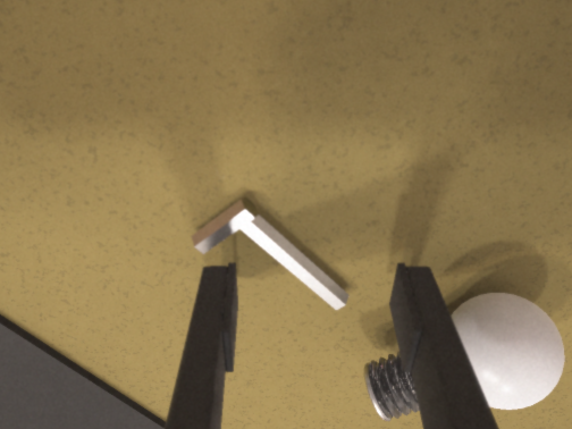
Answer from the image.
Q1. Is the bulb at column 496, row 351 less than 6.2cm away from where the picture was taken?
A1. No.

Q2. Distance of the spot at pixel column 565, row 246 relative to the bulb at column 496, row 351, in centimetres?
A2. 3.5cm.

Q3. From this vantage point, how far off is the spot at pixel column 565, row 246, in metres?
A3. 0.137m.

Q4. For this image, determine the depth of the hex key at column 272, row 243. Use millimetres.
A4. 128mm.

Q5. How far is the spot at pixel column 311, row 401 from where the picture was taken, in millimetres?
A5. 177mm.

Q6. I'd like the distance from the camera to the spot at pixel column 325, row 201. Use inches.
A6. 5.0in.

